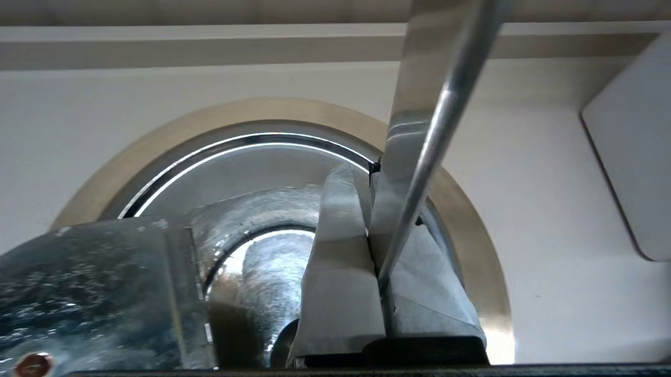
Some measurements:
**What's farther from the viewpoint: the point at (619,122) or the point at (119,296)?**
The point at (619,122) lies farther out.

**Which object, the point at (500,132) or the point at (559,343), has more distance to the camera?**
The point at (500,132), it's more distant.

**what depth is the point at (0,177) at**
9.3 in.

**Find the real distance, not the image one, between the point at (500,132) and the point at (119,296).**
Looks like 11.8 in.

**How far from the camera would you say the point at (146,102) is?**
Around 10.6 in.

